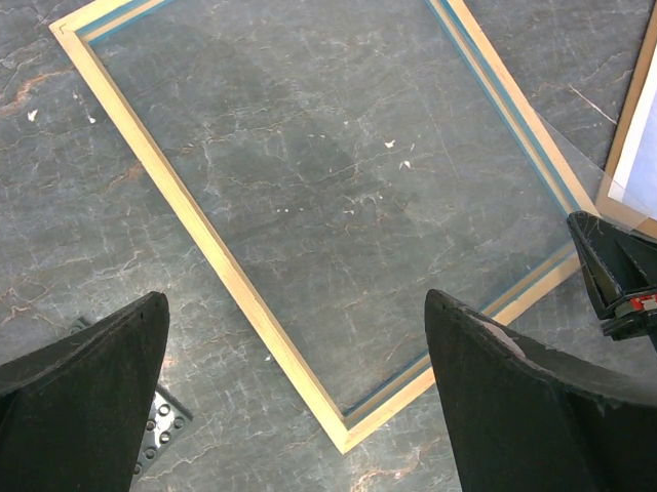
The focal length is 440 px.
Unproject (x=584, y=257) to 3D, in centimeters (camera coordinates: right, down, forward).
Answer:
(20.5, 1.0, 36.8)

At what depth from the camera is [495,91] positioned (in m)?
0.45

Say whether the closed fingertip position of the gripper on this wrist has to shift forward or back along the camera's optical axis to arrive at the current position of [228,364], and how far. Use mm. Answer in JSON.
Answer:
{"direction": "forward", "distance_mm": 231}

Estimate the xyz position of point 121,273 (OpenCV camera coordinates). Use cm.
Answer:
(-17.6, 2.3, 36.4)

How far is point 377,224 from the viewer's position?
0.42 m

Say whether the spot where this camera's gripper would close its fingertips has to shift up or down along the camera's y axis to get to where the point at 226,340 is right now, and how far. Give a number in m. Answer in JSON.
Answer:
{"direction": "down", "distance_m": 0.063}

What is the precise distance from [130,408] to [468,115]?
0.42 metres

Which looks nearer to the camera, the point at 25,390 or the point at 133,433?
the point at 25,390

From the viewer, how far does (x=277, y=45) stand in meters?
0.41

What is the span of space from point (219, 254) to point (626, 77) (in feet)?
1.53

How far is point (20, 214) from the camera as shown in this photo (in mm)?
349

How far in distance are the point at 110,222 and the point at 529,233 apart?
394mm

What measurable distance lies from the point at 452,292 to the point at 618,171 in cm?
22.1

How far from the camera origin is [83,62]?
13.74 inches

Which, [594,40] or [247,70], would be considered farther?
[594,40]

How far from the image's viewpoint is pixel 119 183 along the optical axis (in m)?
0.37

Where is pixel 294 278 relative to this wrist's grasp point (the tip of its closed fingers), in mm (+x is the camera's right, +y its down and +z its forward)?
(-20, 10, 248)

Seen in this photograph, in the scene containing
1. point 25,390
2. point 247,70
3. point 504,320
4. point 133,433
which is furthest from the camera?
point 504,320

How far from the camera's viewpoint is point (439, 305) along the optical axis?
13.6 cm

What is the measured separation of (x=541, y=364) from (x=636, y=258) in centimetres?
32.2

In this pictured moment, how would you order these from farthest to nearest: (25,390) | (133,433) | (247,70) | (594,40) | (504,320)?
(594,40) > (504,320) > (247,70) > (133,433) > (25,390)

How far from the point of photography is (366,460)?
0.40 metres

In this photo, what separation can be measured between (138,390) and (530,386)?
96mm

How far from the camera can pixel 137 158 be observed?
373mm

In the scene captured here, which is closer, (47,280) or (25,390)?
(25,390)

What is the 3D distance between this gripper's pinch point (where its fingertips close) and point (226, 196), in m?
0.26

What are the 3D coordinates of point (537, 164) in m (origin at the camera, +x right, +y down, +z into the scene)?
(0.207, -0.081, 0.455)
